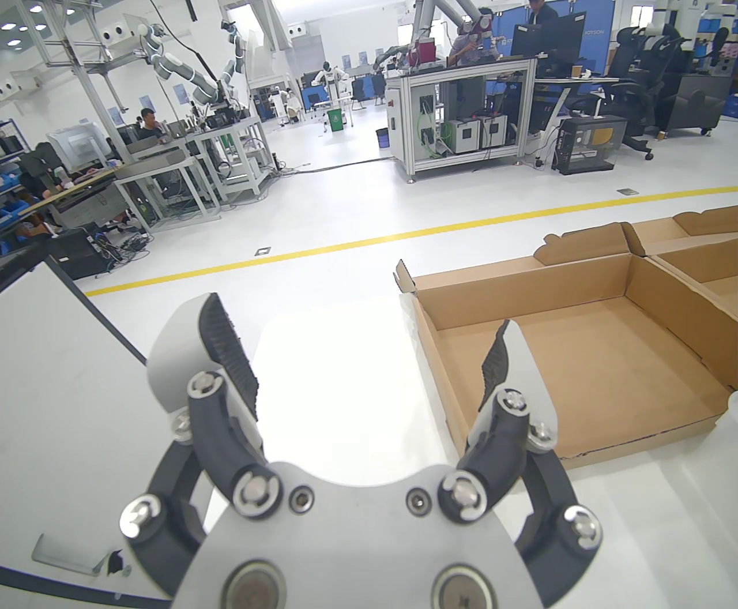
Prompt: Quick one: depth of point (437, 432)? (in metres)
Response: 0.300 metres.

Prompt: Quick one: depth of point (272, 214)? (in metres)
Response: 2.877 metres.

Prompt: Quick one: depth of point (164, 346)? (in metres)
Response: 0.082 metres.

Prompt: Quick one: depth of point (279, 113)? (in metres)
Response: 5.928 metres.

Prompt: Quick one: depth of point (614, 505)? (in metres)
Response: 0.214 metres.

